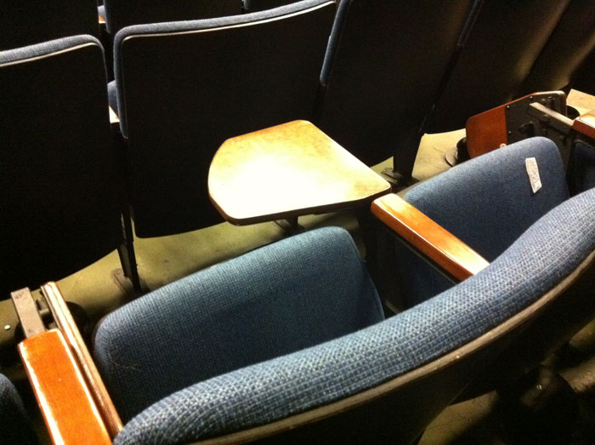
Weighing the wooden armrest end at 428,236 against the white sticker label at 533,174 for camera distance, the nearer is the wooden armrest end.
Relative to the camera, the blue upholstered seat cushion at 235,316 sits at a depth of 1.11 m.
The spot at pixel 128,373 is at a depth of 1.04 m.
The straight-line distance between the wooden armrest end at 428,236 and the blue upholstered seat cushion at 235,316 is 0.35 m.
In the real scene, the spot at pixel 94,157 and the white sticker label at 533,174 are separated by 0.85 m, point to point.
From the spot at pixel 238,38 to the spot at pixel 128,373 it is 0.66 m.
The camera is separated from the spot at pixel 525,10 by 1.80 m.
